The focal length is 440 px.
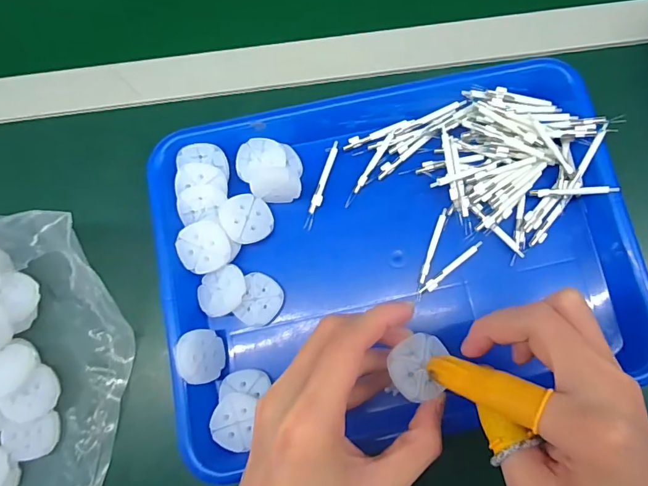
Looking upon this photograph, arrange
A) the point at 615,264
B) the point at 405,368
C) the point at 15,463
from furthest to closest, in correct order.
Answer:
the point at 15,463 > the point at 615,264 > the point at 405,368

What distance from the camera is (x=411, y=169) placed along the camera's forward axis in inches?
13.10

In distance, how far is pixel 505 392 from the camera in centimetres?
19.2

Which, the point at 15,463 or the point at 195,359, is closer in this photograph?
the point at 195,359

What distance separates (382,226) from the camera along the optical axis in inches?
12.97

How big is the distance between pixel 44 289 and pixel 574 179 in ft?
1.303

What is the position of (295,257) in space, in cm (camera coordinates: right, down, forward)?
(-1.8, 1.1, 33.1)

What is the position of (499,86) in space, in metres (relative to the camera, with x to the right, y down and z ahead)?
(0.138, -0.122, 0.325)

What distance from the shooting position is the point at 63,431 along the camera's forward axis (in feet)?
1.116

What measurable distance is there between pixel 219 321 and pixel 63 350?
0.116 meters

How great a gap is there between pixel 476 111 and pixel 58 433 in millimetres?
380

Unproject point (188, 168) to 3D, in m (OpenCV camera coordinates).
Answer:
(-0.093, -0.053, 0.336)

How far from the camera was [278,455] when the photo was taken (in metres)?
0.198

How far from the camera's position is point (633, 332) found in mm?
275

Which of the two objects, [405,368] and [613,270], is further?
[613,270]

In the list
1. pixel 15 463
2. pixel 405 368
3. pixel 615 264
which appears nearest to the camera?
pixel 405 368

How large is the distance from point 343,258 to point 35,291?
22.5 cm

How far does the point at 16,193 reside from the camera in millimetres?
456

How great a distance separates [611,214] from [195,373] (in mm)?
306

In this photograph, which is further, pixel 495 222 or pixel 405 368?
pixel 495 222

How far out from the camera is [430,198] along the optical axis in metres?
0.325

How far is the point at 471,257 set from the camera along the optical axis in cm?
31.1

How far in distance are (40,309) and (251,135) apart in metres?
0.202
